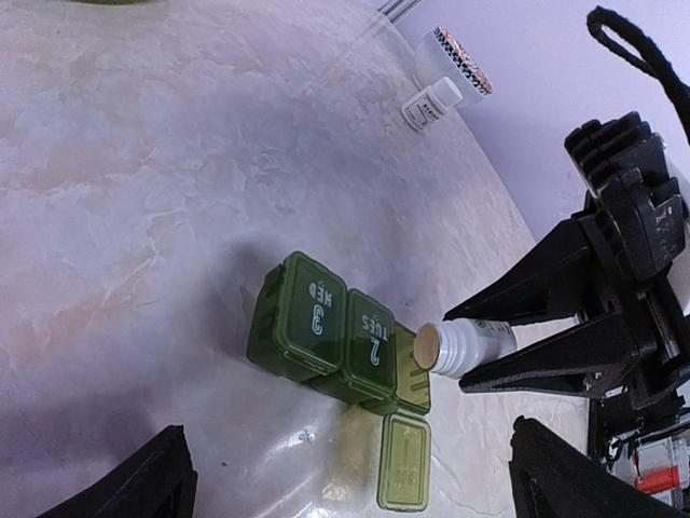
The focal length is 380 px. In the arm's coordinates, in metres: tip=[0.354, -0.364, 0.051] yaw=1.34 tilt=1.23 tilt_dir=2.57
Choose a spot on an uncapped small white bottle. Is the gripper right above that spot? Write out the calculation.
Uncapped small white bottle: pixel (474, 343)
Going straight down, the gripper lands at: (266, 459)
Gap right in the image ≈ 0.070 m
Gap up in the image ≈ 0.049 m
Image right, in the arm's axes = (cos(yaw), sin(yaw)) = (cos(1.34), sin(1.34)) = (0.229, 0.973)
Image up, in the arm's axes = (-sin(yaw), cos(yaw)) = (-0.973, 0.229)
Move = gap right × image right + gap up × image up = 0.070 × (0.229, 0.973) + 0.049 × (-0.973, 0.229) = (-0.032, 0.079) m
Goal = tip + move = (0.354, -0.364) + (-0.032, 0.079) = (0.322, -0.285) m
Distance to move = √((-0.032)² + 0.079²) = 0.085 m
Lined up (within 0.02 m)? 0.085 ≥ 0.02, so no
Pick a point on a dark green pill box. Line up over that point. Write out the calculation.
Dark green pill box: pixel (325, 329)
Going straight down, the gripper lands at: (266, 459)
Gap right in the image ≈ 0.004 m
Gap up in the image ≈ 0.044 m
Image right, in the arm's axes = (cos(yaw), sin(yaw)) = (cos(1.34), sin(1.34)) = (0.229, 0.973)
Image up, in the arm's axes = (-sin(yaw), cos(yaw)) = (-0.973, 0.229)
Move = gap right × image right + gap up × image up = 0.004 × (0.229, 0.973) + 0.044 × (-0.973, 0.229) = (-0.042, 0.014) m
Goal = tip + move = (0.354, -0.364) + (-0.042, 0.014) = (0.312, -0.350) m
Distance to move = √((-0.042)² + 0.014²) = 0.044 m
Already lined up (within 0.02 m)? 0.044 ≥ 0.02, so no
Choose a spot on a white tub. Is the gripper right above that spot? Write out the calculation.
White tub: pixel (458, 64)
Going straight down, the gripper lands at: (266, 459)
Gap right in the image ≈ 0.156 m
Gap up in the image ≈ 0.415 m
Image right, in the arm's axes = (cos(yaw), sin(yaw)) = (cos(1.34), sin(1.34)) = (0.229, 0.973)
Image up, in the arm's axes = (-sin(yaw), cos(yaw)) = (-0.973, 0.229)
Move = gap right × image right + gap up × image up = 0.156 × (0.229, 0.973) + 0.415 × (-0.973, 0.229) = (-0.368, 0.247) m
Goal = tip + move = (0.354, -0.364) + (-0.368, 0.247) = (-0.014, -0.117) m
Distance to move = √((-0.368)² + 0.247²) = 0.443 m
Lined up (within 0.02 m)? 0.443 ≥ 0.02, so no
